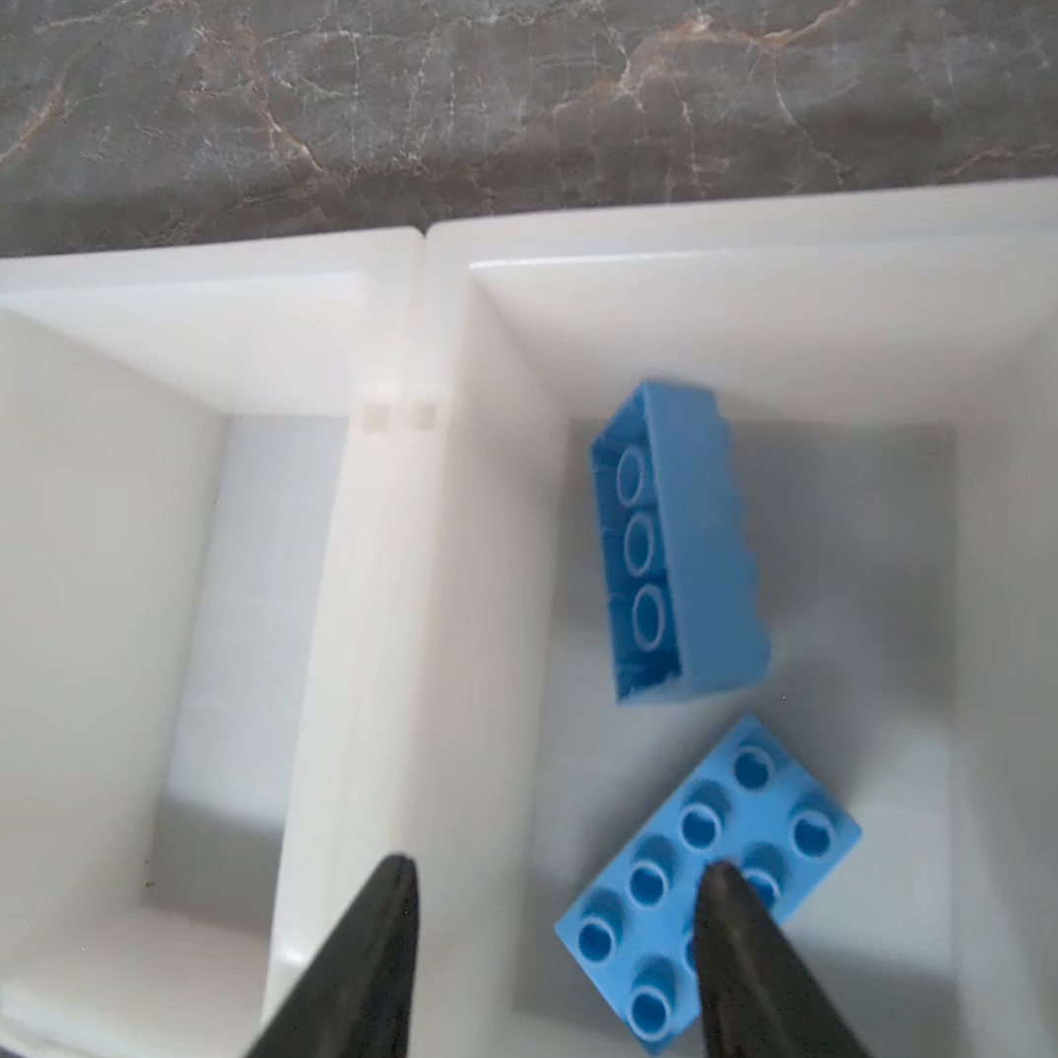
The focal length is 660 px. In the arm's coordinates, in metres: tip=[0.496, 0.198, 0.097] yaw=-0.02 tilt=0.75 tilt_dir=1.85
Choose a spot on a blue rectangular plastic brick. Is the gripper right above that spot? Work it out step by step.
Blue rectangular plastic brick: pixel (752, 812)
Where the gripper would land: (635, 799)
Offset right in the image: about 0.028 m
Offset up in the image: about 0.002 m
Image right, in the arm's axes = (cos(yaw), sin(yaw)) = (cos(-0.02), sin(-0.02)) = (1.000, -0.020)
Image up, in the arm's axes = (-sin(yaw), cos(yaw)) = (0.020, 1.000)
Move = offset right * image right + offset up * image up = 0.028 * (1.000, -0.020) + 0.002 * (0.020, 1.000) = (0.028, 0.001) m
Goal = tip + move = (0.496, 0.198) + (0.028, 0.001) = (0.524, 0.199) m
Length of the move = sqrt(0.028^2 + 0.001^2) = 0.028 m
Lined up (within 0.02 m)? 0.028 >= 0.02, so no
